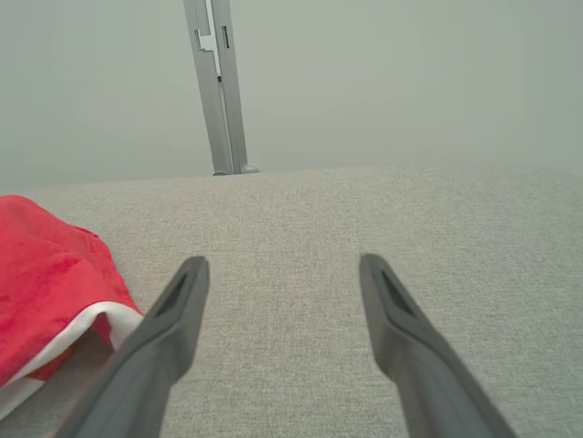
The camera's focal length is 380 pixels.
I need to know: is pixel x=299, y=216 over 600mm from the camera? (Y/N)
N
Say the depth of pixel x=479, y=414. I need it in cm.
6.3cm
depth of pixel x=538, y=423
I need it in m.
0.184m
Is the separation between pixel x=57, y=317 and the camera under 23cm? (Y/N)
Y
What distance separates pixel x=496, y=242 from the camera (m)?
0.307m
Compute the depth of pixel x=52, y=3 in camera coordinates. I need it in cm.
53.4cm
